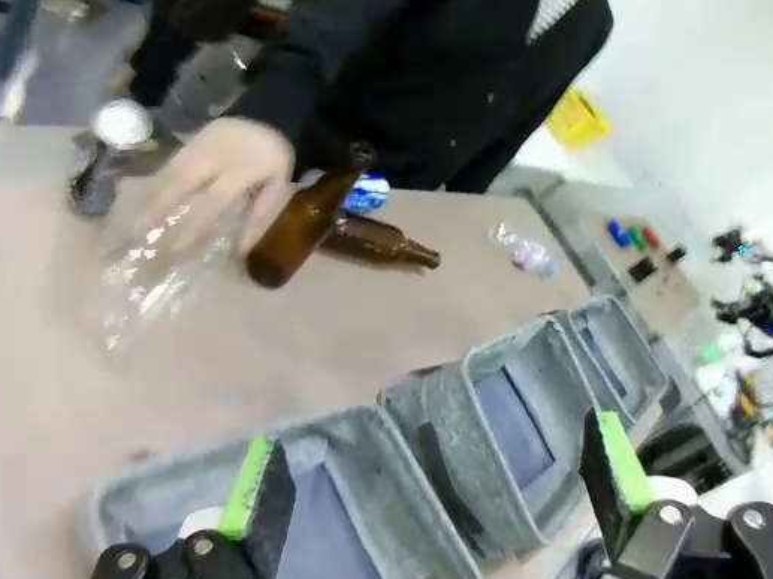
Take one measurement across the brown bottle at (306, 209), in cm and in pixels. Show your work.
Real size: about 4.9 cm
Endpoints: (292, 198), (331, 229)
Size in the image = sqrt((331 - 292)^2 + (229 - 198)^2) = 50 px
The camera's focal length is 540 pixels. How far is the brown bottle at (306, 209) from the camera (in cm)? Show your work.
Distance = focal length * real size / size in the image = 540 * 4.9 / 50 = 52.9 cm
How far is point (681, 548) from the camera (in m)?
0.083
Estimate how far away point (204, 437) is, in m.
0.433
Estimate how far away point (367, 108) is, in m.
0.860
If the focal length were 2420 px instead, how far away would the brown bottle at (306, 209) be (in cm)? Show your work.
Distance = focal length * real size / size in the image = 2420 * 4.9 / 50 = 237.2 cm
